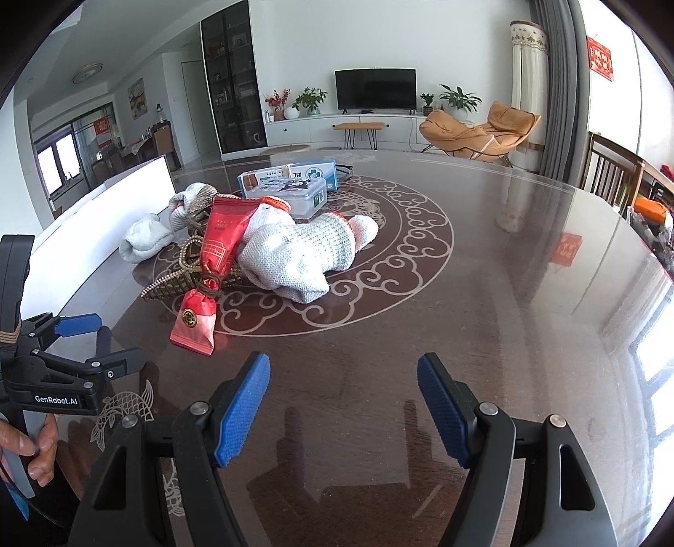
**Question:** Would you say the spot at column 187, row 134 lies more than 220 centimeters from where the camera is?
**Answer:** Yes

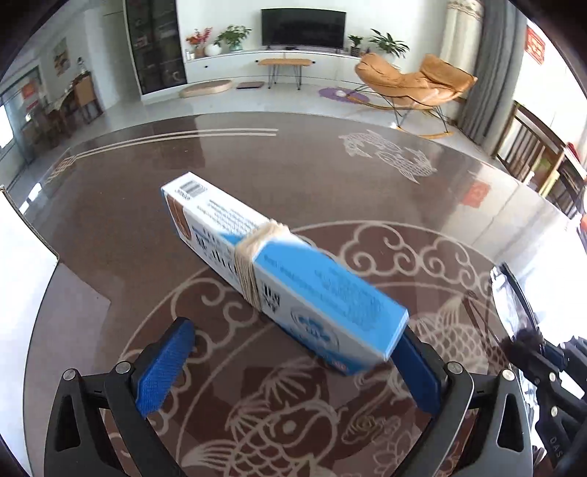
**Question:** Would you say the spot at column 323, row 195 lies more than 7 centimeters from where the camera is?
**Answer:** Yes

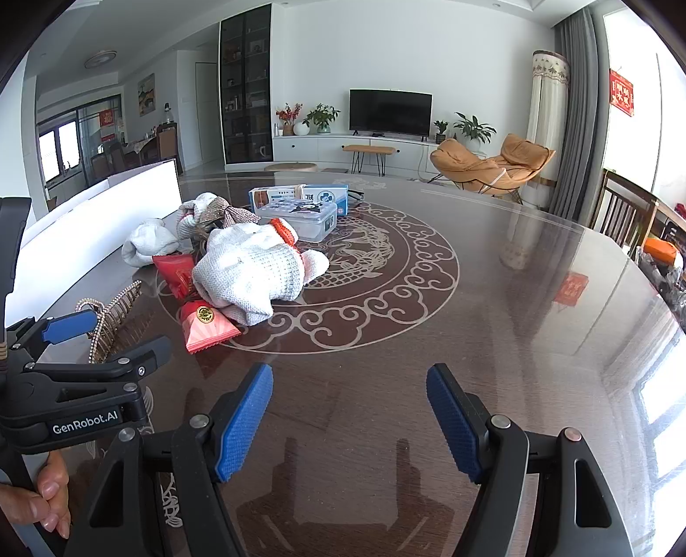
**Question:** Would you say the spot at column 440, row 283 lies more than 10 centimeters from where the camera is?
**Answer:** Yes

